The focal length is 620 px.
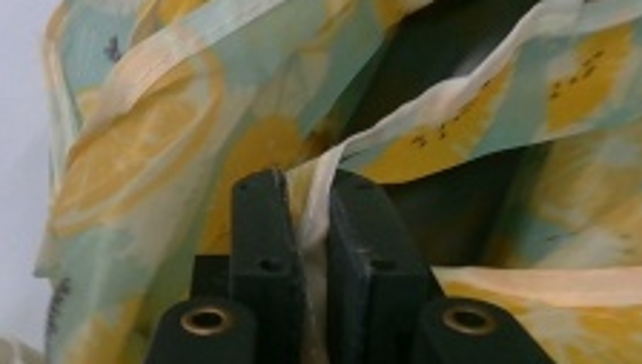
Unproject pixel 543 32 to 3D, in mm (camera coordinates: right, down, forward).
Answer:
(50, -34, 149)

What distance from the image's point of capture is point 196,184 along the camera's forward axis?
0.132m

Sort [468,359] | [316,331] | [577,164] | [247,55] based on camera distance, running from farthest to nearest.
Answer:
[577,164] → [247,55] → [316,331] → [468,359]

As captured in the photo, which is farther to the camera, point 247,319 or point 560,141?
point 560,141

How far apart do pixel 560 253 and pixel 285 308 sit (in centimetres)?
10.3

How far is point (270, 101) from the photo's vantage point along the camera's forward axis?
0.498 ft

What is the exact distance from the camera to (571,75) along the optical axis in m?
0.160

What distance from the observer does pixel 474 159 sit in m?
0.169

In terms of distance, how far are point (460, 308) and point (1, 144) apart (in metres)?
0.257

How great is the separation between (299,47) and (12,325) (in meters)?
0.160

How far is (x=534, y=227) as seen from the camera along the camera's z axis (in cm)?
17.1

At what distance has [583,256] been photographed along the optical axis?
15.7 centimetres

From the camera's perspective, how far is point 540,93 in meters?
0.157

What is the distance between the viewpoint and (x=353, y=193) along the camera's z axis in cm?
10.2

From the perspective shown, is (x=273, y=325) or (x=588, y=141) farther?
(x=588, y=141)

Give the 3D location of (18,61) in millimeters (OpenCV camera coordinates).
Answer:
(-153, -61, 297)

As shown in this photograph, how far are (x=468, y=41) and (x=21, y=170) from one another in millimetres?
193

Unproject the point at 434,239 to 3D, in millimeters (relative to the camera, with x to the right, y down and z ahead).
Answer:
(29, 15, 166)

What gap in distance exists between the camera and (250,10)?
14.4cm

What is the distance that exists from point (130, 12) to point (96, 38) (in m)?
0.013

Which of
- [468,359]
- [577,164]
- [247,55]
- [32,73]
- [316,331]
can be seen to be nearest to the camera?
[468,359]

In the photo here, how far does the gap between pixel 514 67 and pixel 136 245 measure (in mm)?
94

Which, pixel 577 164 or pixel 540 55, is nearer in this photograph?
pixel 540 55
